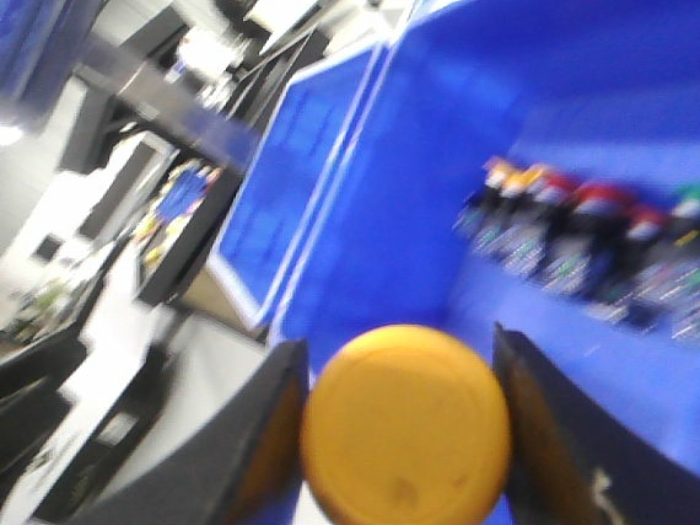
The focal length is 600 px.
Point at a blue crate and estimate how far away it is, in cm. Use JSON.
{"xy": [287, 177], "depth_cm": 102.1}
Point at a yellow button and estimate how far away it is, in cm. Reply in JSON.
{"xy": [405, 442], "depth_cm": 10.3}
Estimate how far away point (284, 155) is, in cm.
101.5
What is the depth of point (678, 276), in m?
0.327
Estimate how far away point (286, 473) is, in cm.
9.4
